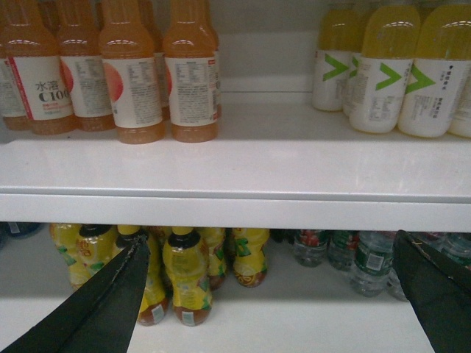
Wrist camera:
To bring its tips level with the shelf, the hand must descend 78 mm.
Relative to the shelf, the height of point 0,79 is 68 mm.
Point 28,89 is 63 mm above the shelf.
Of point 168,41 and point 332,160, point 332,160 is lower.
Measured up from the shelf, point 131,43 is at 120 mm.
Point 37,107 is 39 mm above the shelf.
